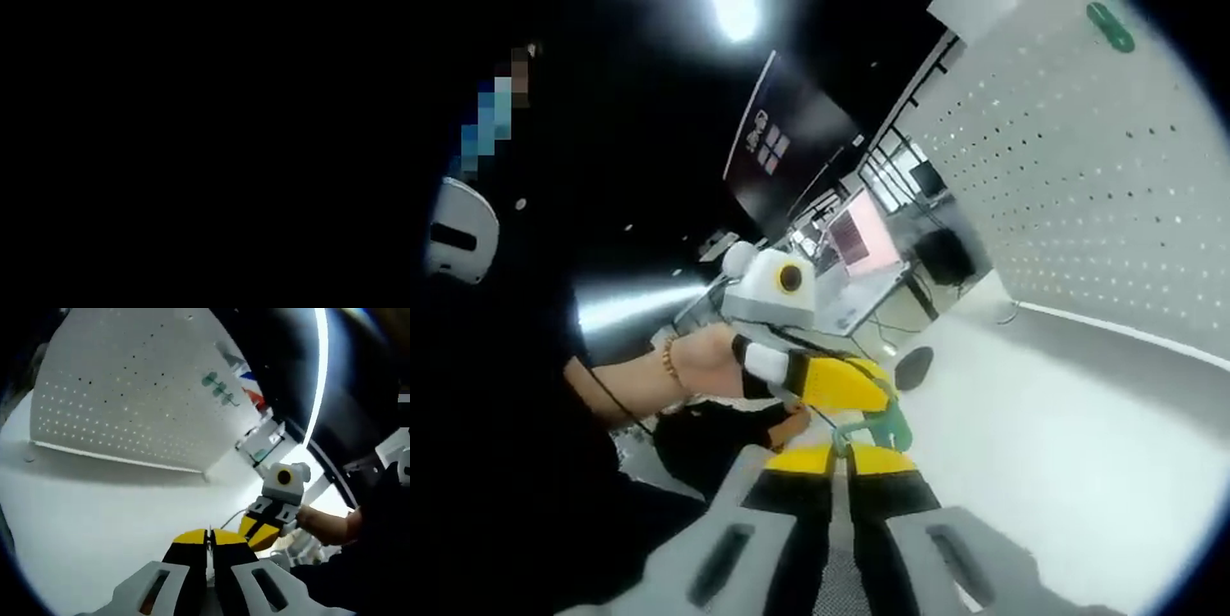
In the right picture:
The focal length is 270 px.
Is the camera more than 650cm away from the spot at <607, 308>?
no
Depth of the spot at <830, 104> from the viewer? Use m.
0.449m
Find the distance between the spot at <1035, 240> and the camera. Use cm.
28.5cm
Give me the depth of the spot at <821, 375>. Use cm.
15.0cm
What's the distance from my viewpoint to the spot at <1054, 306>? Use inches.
12.6in
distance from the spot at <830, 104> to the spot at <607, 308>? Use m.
4.598m
